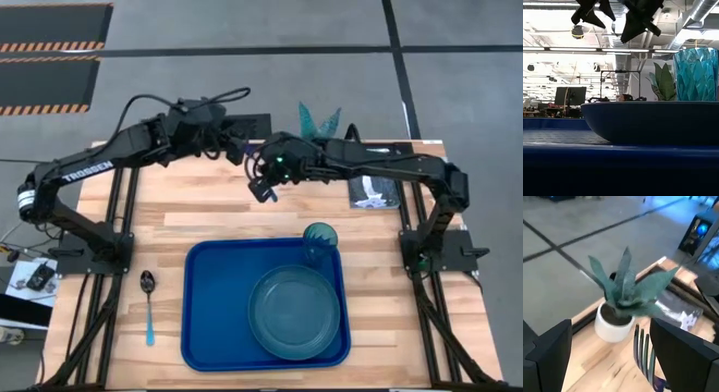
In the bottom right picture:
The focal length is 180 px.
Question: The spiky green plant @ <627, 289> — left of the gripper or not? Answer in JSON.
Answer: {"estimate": false}

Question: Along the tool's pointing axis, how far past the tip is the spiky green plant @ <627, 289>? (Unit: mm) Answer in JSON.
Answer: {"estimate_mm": 285}

